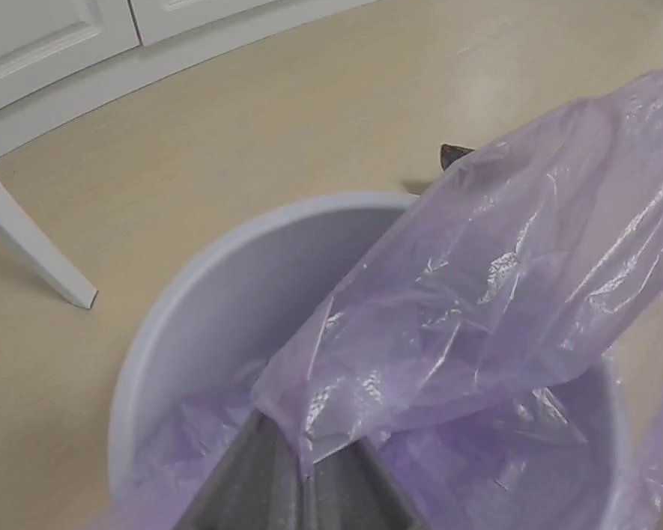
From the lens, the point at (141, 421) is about 14.9 cm away.
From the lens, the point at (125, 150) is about 51.7 cm away.
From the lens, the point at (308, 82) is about 61.6 cm away.
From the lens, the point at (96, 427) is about 34.7 cm away.
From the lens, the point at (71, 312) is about 39.8 cm away.
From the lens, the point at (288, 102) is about 58.8 cm away.
